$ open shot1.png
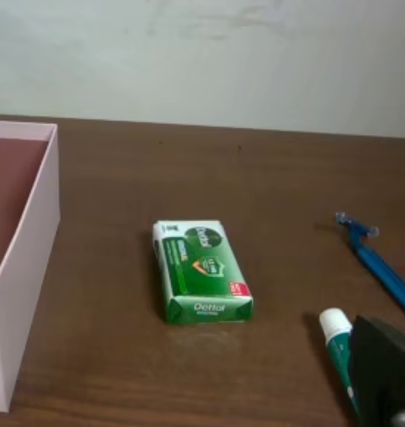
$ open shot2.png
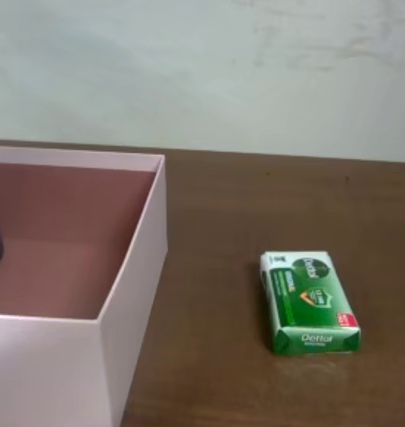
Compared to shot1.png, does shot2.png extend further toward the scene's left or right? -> Left.
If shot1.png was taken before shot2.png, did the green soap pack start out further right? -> No.
